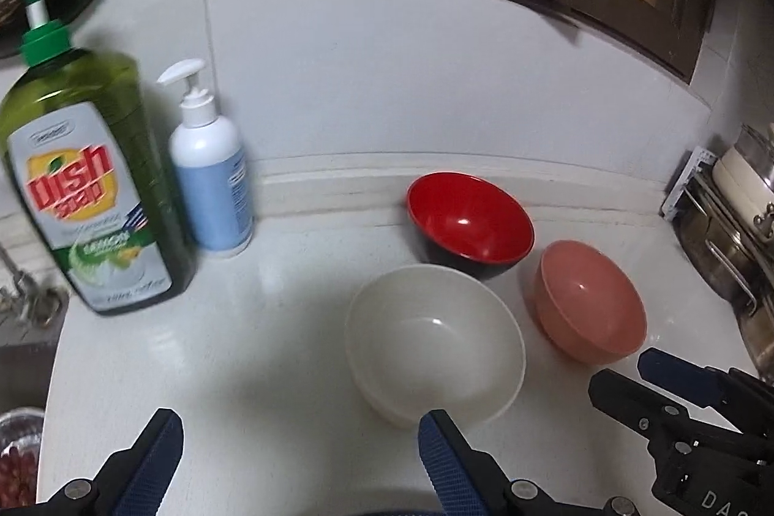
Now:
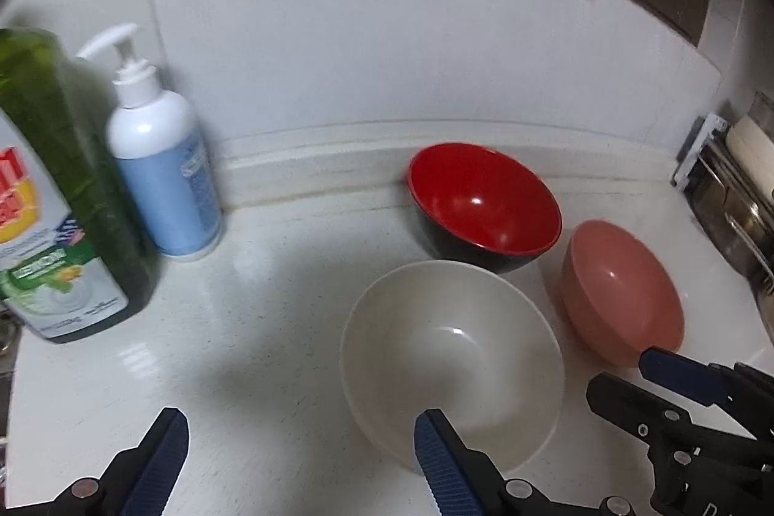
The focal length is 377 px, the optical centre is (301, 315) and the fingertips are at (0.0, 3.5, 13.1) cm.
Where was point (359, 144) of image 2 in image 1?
[369, 170]
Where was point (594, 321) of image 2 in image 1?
[561, 325]
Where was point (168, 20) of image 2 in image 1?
[222, 55]
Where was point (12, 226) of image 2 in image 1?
[91, 208]
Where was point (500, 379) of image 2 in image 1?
[475, 364]
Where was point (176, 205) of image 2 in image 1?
[219, 210]
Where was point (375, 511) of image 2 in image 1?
[367, 462]
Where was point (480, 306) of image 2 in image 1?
[461, 305]
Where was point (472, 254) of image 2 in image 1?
[458, 262]
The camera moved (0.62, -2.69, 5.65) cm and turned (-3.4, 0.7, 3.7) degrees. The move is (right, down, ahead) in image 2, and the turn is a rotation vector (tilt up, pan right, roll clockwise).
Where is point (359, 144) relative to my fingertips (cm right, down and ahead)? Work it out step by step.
Match in image 1: (369, 170)
Lens distortion: small
Corrected for the turn = (369, 170) rotated by (3.4, -0.7, -3.7) degrees = (355, 140)
Disparity in x = 355 - 359 = -4 px, too small to triangulate
Depth by eye ≈ 29.2 cm
Right of the camera ≈ 4.9 cm
Down from the camera ≈ -14.4 cm
From the fingertips = (right, down, depth) - fingertips = (4.9, -14.4, 29.2) - (0.0, 3.5, 13.1) = (4.9, -17.9, 16.1) cm
Between the fingers? no
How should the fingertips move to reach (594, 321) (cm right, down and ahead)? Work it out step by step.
Match in image 1: (561, 325)
Lens distortion: too large to triangulate
Depth by eye ≈ 19.3 cm
Right of the camera ≈ 19.3 cm
Down from the camera ≈ 0.4 cm
From the fingertips = (right, down, depth) - fingertips = (19.3, 0.4, 19.3) - (0.0, 3.5, 13.1) = (19.3, -3.1, 6.2) cm
Between the fingers? no
